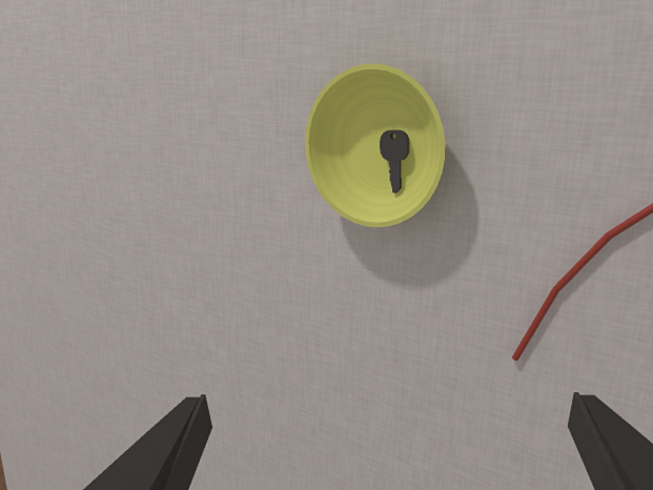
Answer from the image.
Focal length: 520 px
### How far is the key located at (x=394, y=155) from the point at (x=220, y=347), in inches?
9.6 inches.

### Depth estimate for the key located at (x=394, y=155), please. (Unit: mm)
308 millimeters.

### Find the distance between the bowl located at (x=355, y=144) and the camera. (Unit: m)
0.328 meters.

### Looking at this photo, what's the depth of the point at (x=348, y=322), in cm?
36.9 centimeters.

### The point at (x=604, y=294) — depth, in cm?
26.6 centimeters.

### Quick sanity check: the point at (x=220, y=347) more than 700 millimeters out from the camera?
No.

